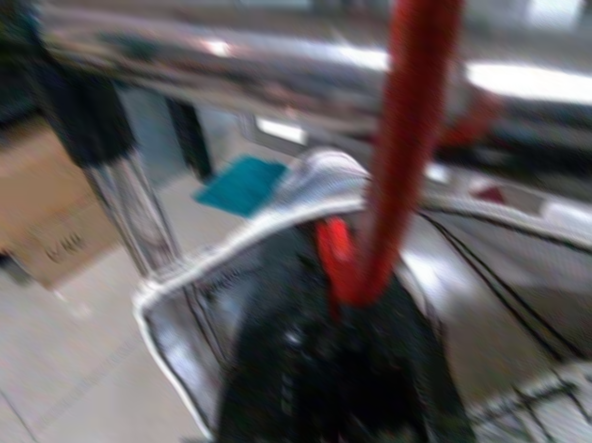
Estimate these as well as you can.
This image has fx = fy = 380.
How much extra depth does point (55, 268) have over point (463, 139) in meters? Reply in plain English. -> Along the optical axis, point (55, 268) is offset behind point (463, 139) by 1.078 m.
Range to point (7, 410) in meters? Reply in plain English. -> Point (7, 410) has a depth from the camera of 0.918 m.
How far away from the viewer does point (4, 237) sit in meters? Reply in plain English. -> The distance between the lens and point (4, 237) is 0.995 m.
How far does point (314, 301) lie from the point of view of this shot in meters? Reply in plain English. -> Point (314, 301) sits 0.064 m from the camera.
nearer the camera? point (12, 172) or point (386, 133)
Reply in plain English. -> Of point (12, 172) and point (386, 133), the one in front from the camera's view is point (386, 133).
